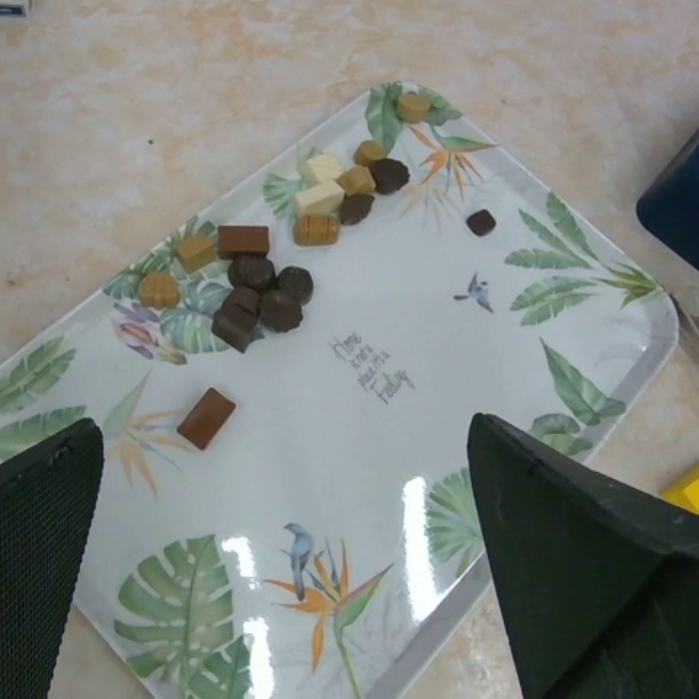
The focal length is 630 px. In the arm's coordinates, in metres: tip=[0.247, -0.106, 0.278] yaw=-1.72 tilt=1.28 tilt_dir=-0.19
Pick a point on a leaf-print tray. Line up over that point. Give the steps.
Leaf-print tray: pixel (281, 581)
Going straight down, the gripper lands at: (234, 546)
Gap right in the image ≈ 0.029 m
Gap up in the image ≈ -0.020 m
Image right, in the arm's axes = (cos(yaw), sin(yaw)) = (cos(-1.72), sin(-1.72)) = (-0.149, -0.989)
Image up, in the arm's axes = (-sin(yaw), cos(yaw)) = (0.989, -0.149)
Move = gap right × image right + gap up × image up = 0.029 × (-0.149, -0.989) + (-0.020) × (0.989, -0.149) = (-0.024, -0.026) m
Target = tip + move = (0.247, -0.106) + (-0.024, -0.026) = (0.223, -0.132) m
Distance to move = √((-0.024)² + (-0.026)²) = 0.035 m
Lined up before the move (within 0.02 m)? 0.035 ≥ 0.02, so no
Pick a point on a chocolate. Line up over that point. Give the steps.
Chocolate: pixel (208, 415)
Going straight down, the gripper lands at: (234, 546)
Gap right in the image ≈ -0.018 m
Gap up in the image ≈ 0.075 m
Image right, in the arm's axes = (cos(yaw), sin(yaw)) = (cos(-1.72), sin(-1.72)) = (-0.149, -0.989)
Image up, in the arm's axes = (-sin(yaw), cos(yaw)) = (0.989, -0.149)
Move = gap right × image right + gap up × image up = -0.018 × (-0.149, -0.989) + 0.075 × (0.989, -0.149) = (0.077, 0.007) m
Target = tip + move = (0.247, -0.106) + (0.077, 0.007) = (0.324, -0.099) m
Distance to move = √(0.077² + 0.007²) = 0.077 m
Lined up before the move (within 0.02 m)? 0.077 ≥ 0.02, so no
